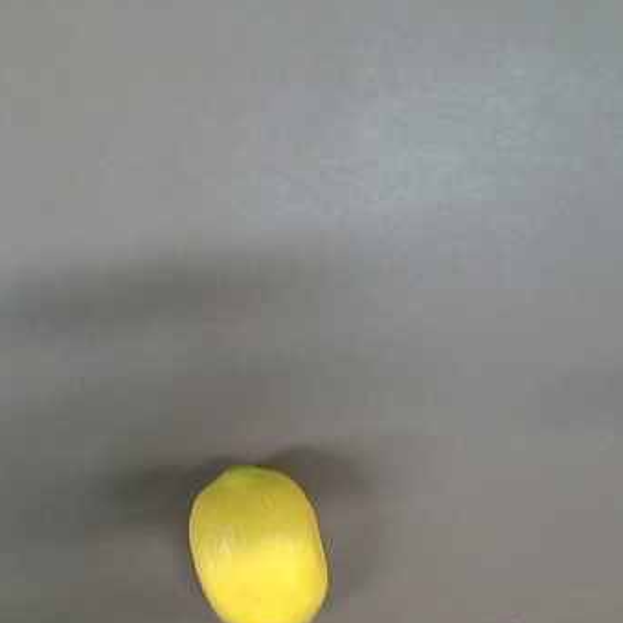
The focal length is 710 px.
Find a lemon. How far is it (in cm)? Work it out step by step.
Location: (258, 550)
Edges: (195, 571), (319, 534)
Apparent size = √((319 - 195)² + (571 - 534)²) = 129 px
Real size ≈ 5.9 cm
Distance from the camera = focal length · real size / apparent size = 710 · 5.9 / 129 = 32.5 cm
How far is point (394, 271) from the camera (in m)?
0.34
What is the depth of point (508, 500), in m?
0.36
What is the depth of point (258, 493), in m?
0.32
